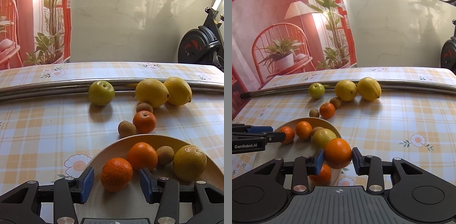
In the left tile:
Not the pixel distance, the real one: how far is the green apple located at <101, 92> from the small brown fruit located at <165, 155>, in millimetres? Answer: I'd say 151 millimetres.
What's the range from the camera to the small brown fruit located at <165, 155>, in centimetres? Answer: 21.3 centimetres from the camera.
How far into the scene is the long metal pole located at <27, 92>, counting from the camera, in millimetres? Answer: The long metal pole located at <27, 92> sits about 314 millimetres away.
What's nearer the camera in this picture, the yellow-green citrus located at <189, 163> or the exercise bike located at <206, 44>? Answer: Pretty sure it's the yellow-green citrus.
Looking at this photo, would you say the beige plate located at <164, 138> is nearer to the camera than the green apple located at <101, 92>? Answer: yes
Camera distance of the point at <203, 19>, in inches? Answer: Its depth is about 53.4 inches.
